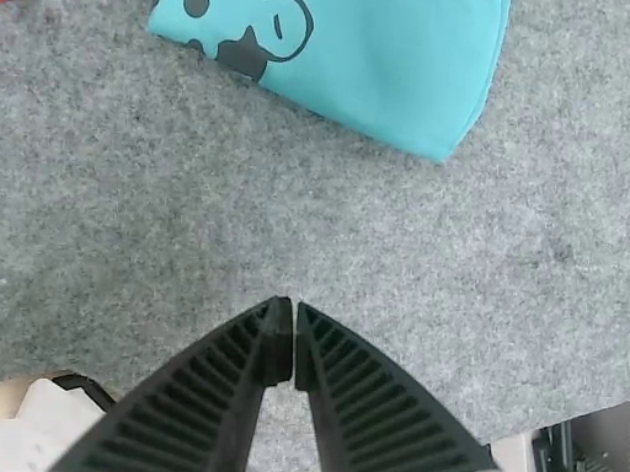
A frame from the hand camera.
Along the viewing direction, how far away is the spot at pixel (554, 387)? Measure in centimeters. Relative to the camera, the spot at pixel (554, 387) sits at a depth of 32.2 centimeters.
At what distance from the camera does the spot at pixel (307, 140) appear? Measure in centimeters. The spot at pixel (307, 140) lies at roughly 26.2 centimeters from the camera.
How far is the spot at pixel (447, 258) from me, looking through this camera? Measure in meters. From the lens, the spot at pixel (447, 258) is about 0.293 meters away.
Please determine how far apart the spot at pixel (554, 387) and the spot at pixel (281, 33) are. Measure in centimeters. The spot at pixel (554, 387) and the spot at pixel (281, 33) are 24.6 centimeters apart.
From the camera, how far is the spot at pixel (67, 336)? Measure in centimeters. Measured from the camera, the spot at pixel (67, 336) is 24.0 centimeters away.
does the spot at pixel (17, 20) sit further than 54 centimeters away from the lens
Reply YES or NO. NO
